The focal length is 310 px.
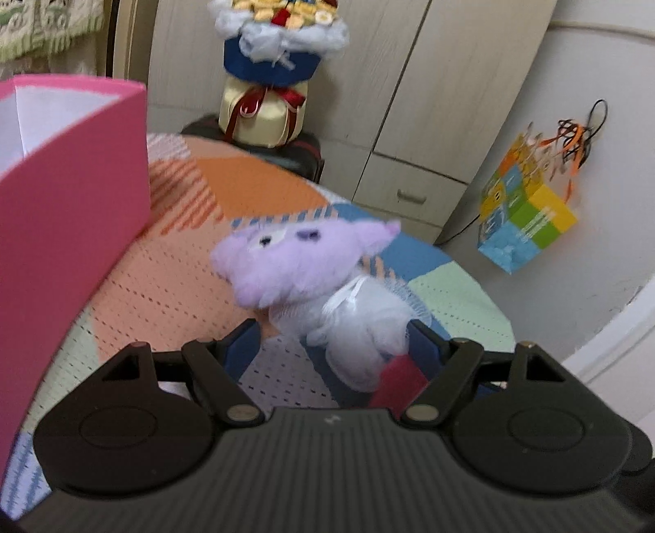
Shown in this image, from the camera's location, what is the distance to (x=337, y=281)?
0.154 metres

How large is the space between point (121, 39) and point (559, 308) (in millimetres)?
1423

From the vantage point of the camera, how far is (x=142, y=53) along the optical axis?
0.749 metres

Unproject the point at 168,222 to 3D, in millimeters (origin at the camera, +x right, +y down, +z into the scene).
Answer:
(-135, -26, 230)

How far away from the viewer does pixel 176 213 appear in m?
0.240

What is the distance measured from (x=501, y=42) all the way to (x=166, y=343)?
0.957 meters

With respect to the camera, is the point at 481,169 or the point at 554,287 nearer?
the point at 554,287

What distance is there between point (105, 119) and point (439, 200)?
0.986 m

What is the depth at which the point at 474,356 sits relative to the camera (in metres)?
0.087

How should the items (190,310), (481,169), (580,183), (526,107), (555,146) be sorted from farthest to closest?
(481,169) > (526,107) > (555,146) > (580,183) > (190,310)

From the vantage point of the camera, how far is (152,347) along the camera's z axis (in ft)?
0.502

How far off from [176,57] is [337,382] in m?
0.895

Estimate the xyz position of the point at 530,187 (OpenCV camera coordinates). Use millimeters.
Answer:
(366, -119, 466)

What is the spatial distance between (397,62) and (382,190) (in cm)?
41.1

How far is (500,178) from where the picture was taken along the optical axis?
0.628 meters

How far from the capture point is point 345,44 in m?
0.489

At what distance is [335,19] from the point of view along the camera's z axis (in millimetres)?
466

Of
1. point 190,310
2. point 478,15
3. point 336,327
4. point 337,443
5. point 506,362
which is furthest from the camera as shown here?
point 478,15

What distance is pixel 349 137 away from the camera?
0.835m

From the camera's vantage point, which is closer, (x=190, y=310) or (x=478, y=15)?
(x=190, y=310)

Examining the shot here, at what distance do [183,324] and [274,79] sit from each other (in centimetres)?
50.7

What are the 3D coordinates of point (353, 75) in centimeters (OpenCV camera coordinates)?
(6.1, -46.5, 70.8)

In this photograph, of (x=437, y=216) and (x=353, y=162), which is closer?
(x=353, y=162)
